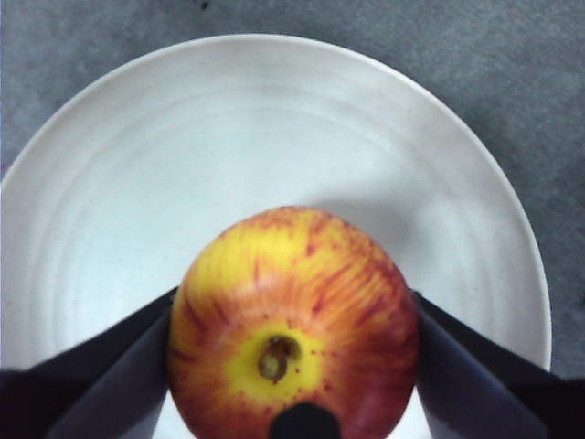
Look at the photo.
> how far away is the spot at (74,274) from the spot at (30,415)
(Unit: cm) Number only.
11.4
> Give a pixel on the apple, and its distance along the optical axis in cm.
(292,273), 9.6 centimetres
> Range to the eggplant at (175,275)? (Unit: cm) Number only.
can't see any eggplant
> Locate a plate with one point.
(274,119)
